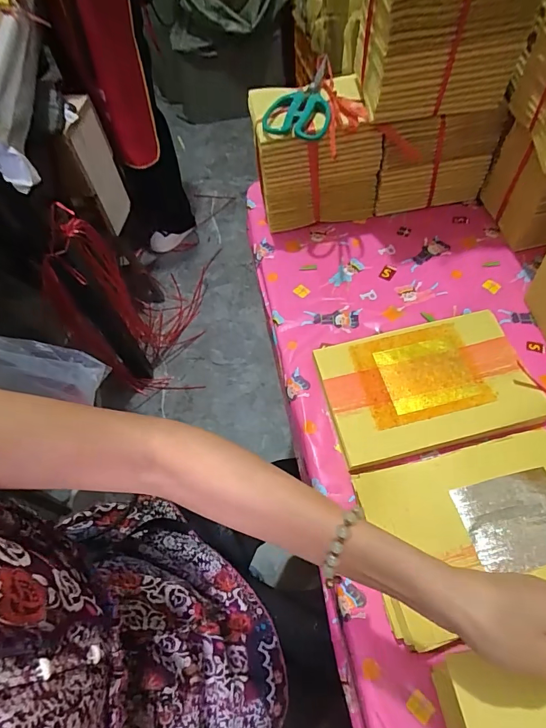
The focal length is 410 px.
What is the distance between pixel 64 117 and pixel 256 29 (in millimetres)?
1290

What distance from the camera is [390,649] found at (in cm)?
32.8

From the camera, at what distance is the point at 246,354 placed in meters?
1.492

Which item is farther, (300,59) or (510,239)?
(300,59)

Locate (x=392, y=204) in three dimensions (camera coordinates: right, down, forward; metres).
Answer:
(0.182, -0.225, 0.645)

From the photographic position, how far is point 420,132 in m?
0.571

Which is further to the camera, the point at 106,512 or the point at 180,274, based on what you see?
the point at 180,274

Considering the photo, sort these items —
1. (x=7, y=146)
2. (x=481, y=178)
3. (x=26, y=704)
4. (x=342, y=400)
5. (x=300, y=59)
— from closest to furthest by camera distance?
(x=26, y=704) → (x=342, y=400) → (x=481, y=178) → (x=7, y=146) → (x=300, y=59)

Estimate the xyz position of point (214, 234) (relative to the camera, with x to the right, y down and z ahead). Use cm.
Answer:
(-23.9, -51.5, 187.7)

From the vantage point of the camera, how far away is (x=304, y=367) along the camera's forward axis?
0.511 metres

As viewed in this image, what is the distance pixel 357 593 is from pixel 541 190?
52.4 cm

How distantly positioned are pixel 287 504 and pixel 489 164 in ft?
1.914

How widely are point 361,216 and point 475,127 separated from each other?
0.174 m

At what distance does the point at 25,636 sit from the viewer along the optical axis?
0.752 feet

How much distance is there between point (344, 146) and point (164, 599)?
23.86 inches

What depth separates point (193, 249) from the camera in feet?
5.996

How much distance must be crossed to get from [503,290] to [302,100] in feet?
1.175

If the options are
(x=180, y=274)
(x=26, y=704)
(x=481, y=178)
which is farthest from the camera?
(x=180, y=274)

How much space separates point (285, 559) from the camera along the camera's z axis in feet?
3.130

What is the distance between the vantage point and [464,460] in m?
0.405

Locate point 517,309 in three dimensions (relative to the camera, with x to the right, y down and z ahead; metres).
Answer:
(0.323, -0.062, 0.534)

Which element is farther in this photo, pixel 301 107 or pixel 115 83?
pixel 115 83

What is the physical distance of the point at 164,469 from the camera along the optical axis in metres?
0.291
